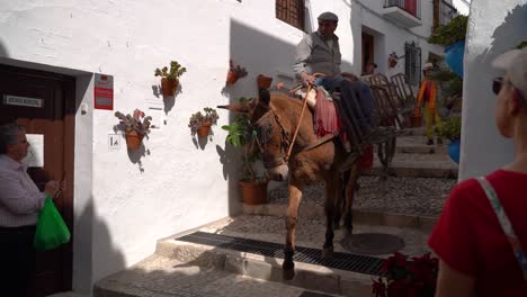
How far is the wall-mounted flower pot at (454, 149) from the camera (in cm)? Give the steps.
Opposite edges: (457, 139), (456, 163)
Actual size ≈ 21.4 cm
Size in the image = √((457 - 456)² + (163 - 139)²) = 24 px
Focal length ≈ 410 px
Distance from the camera = focal length · actual size / size in the image = 410 · 21.4 / 24 = 365.6 cm
